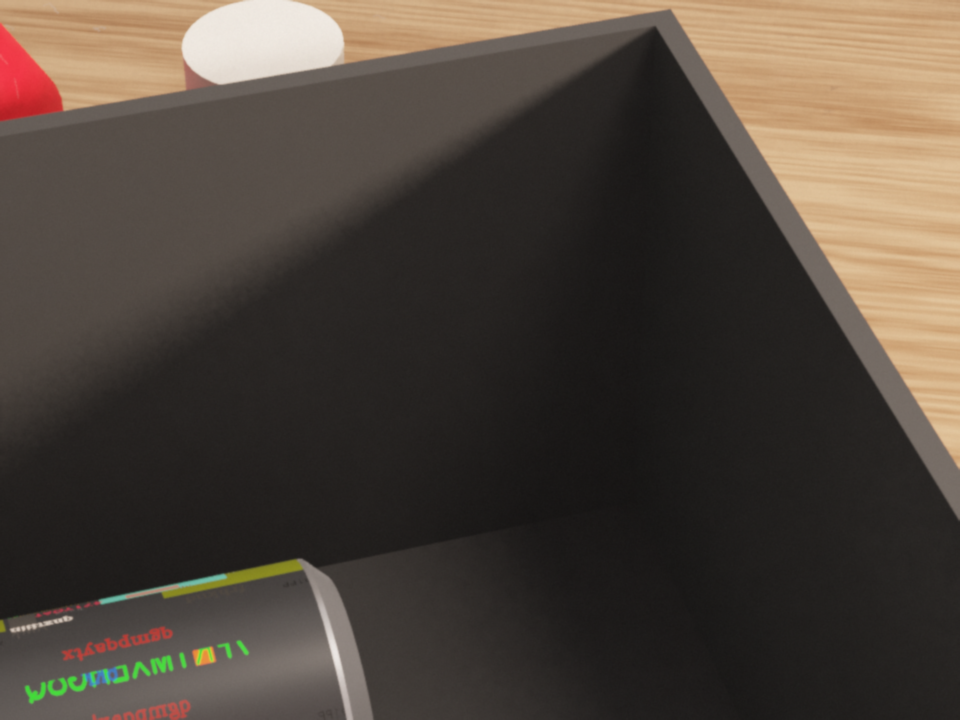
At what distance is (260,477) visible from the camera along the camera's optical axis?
1.723ft

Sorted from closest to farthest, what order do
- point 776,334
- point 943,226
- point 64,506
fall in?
1. point 776,334
2. point 64,506
3. point 943,226

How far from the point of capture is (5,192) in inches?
18.35

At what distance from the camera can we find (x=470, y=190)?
0.495m

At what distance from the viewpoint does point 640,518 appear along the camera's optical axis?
55.5 centimetres

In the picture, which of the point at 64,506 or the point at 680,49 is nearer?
the point at 680,49

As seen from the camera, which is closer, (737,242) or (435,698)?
(737,242)

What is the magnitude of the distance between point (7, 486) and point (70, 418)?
19 millimetres

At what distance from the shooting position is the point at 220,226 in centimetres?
48.4

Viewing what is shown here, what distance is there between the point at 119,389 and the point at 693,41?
243 millimetres

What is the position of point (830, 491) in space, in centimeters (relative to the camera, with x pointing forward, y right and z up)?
(43.8, 5.7, -2.1)

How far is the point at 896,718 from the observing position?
428 millimetres

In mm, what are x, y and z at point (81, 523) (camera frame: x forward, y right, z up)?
(519, -76, -31)

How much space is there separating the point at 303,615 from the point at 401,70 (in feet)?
0.316

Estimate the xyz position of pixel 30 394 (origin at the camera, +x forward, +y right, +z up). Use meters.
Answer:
(0.496, -0.082, -0.006)

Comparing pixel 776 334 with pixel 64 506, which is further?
pixel 64 506

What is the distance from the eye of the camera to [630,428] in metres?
0.545

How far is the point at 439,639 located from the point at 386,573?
2.1cm

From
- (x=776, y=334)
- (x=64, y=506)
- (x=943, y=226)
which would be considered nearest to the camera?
(x=776, y=334)

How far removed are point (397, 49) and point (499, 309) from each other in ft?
0.626

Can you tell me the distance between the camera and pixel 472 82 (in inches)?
18.88

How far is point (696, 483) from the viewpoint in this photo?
51.3cm

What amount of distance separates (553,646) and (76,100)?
0.222m
